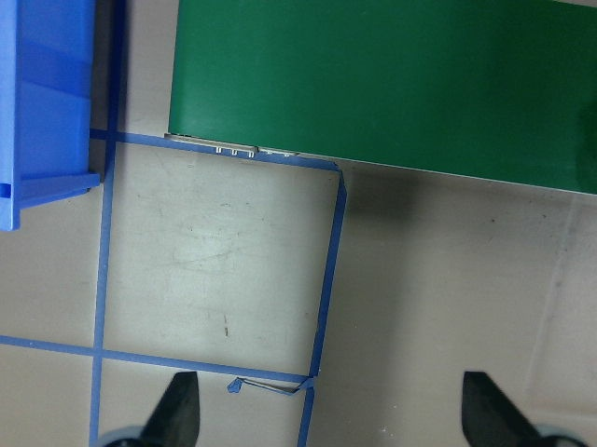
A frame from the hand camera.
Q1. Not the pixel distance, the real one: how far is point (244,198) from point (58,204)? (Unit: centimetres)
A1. 19.5 cm

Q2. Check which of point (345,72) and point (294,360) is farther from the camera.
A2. Point (294,360)

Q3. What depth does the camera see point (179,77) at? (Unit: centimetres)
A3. 35.9 cm

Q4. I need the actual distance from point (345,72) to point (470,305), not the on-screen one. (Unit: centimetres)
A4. 28.4 cm

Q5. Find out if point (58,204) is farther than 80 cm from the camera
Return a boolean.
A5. False

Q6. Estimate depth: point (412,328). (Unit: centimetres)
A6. 47.6 cm

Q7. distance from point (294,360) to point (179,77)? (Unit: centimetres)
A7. 31.5 cm

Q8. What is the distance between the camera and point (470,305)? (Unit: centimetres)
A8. 47.1 cm

